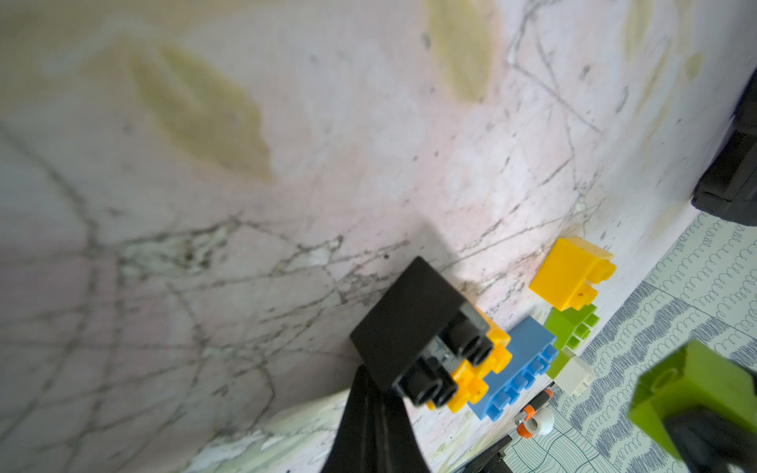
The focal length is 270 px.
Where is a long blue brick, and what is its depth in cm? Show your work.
Pixel: (532, 349)
Edge pixels: (482, 419), (544, 326)
Size in pixels = √((544 − 482)² + (419 − 326)²) = 112 px
Physical size ≈ 6.8 cm
Depth = focal length × physical size ÷ size in pixels = 270 × 6.8 ÷ 112 = 16.4 cm
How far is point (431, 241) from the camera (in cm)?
8.0
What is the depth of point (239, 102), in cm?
3.8
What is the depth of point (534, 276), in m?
0.149
